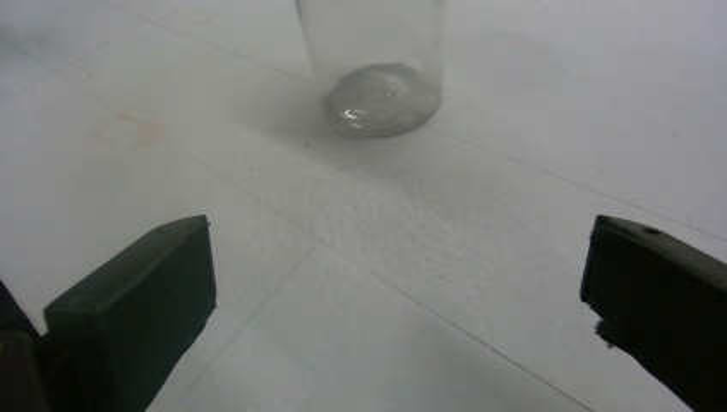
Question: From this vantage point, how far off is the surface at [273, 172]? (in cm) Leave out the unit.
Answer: 21

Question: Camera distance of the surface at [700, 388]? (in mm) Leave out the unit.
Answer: 63

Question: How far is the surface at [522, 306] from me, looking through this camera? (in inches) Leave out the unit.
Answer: 6

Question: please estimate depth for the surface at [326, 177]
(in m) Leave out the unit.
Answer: 0.20

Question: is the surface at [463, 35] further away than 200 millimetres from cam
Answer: yep

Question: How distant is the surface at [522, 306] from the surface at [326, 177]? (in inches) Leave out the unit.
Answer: 5

